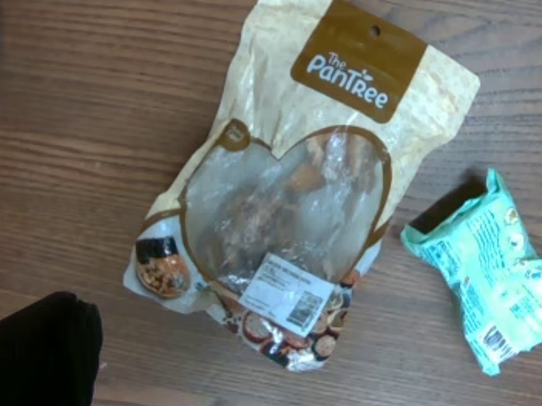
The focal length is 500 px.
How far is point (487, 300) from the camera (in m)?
0.308
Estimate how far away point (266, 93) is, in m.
0.316
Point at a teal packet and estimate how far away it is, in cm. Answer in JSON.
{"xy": [519, 300], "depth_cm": 31.1}
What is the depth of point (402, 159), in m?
0.327
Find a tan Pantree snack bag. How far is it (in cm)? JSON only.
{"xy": [348, 98], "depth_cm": 30.5}
